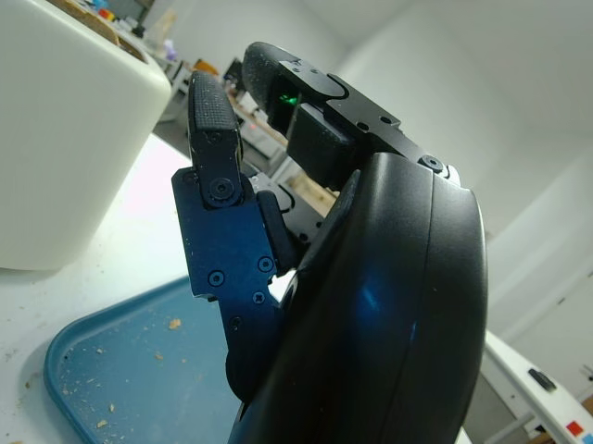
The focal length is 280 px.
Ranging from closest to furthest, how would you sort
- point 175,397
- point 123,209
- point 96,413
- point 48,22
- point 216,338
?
1. point 48,22
2. point 96,413
3. point 175,397
4. point 216,338
5. point 123,209

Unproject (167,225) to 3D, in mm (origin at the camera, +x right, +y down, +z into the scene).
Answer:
(-138, 8, 316)

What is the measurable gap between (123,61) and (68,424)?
7.32 inches

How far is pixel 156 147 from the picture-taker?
463mm

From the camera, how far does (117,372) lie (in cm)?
16.6

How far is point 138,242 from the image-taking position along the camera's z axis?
26.6 centimetres

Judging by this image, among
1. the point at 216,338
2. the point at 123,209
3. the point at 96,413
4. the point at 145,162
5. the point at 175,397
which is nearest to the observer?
the point at 96,413

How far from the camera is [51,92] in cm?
13.7

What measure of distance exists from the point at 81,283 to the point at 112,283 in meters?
0.021

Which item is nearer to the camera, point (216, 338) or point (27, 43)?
point (27, 43)

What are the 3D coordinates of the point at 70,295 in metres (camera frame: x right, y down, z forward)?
(-0.146, 0.052, 0.186)

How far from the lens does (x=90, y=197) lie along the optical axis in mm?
189

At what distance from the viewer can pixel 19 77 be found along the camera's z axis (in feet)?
0.415

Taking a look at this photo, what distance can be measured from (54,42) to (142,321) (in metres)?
0.174

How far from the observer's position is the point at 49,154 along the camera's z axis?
0.154 meters

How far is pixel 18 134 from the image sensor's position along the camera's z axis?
14.0cm

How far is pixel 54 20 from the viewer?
0.394 feet

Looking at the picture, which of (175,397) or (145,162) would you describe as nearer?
(175,397)

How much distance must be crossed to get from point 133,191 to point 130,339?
0.194 metres

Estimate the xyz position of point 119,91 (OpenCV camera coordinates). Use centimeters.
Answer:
(-9.4, -7.1, 15.5)

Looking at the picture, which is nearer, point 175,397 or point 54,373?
point 54,373

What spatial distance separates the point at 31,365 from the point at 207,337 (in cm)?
11.1

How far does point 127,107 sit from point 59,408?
16.4cm
